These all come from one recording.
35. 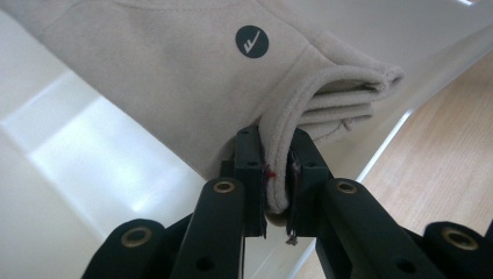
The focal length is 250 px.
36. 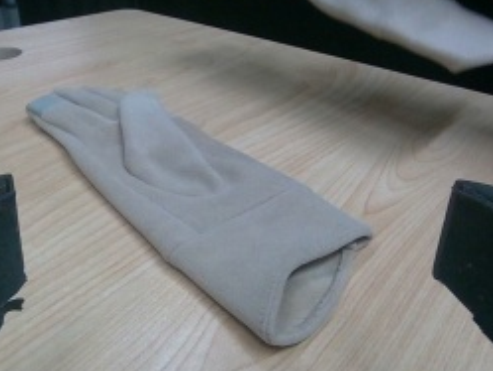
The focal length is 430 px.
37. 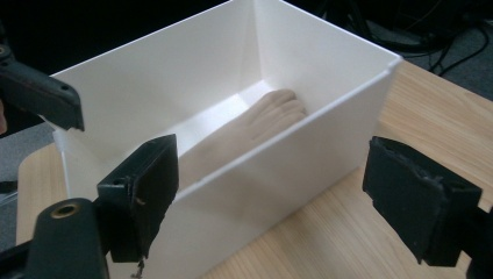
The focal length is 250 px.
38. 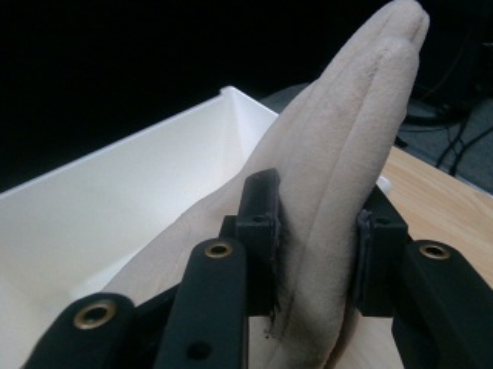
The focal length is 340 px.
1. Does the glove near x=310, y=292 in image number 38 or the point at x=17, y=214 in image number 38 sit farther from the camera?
That's the point at x=17, y=214 in image number 38.
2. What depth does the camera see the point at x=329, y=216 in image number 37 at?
Maybe 26.9 cm.
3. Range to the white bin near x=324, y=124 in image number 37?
Approximately 18.4 cm.
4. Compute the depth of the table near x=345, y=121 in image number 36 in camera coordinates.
It's 32.8 cm away.
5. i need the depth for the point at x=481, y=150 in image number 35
Approximately 22.1 cm.
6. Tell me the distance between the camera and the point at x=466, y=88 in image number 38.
I'd estimate 133.9 cm.
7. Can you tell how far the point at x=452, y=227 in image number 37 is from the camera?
The camera is 6.6 cm from the point at x=452, y=227 in image number 37.
